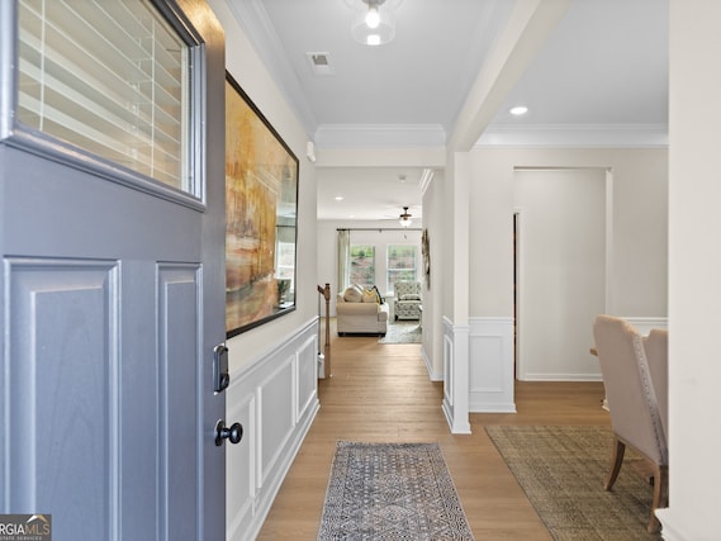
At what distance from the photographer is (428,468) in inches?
101

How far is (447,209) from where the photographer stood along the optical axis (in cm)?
372

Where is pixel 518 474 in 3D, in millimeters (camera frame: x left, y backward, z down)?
(-1007, -2476, 1295)

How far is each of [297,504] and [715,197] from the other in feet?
7.62

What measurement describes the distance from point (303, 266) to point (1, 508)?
2.83 metres

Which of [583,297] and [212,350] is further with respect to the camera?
[583,297]

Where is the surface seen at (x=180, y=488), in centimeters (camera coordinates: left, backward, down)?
(37, -82, 44)

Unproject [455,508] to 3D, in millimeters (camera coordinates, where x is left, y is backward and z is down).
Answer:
(-517, -2129, 1291)

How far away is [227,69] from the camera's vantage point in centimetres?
164

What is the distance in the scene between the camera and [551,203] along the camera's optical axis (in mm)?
4483

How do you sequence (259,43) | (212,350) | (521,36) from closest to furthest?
1. (212,350)
2. (521,36)
3. (259,43)

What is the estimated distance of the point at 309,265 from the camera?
3529 mm

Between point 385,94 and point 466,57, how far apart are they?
2.42ft

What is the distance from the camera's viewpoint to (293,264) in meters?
2.84

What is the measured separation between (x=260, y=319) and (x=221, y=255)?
1068 millimetres

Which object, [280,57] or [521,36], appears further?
[280,57]

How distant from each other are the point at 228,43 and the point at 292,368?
1.95 meters

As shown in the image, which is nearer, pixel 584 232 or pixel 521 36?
pixel 521 36

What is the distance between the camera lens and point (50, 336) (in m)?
0.51

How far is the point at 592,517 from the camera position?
80.1 inches

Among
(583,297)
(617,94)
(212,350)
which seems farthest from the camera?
(583,297)

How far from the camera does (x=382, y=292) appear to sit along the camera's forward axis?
10945mm

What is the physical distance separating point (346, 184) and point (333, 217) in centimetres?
390
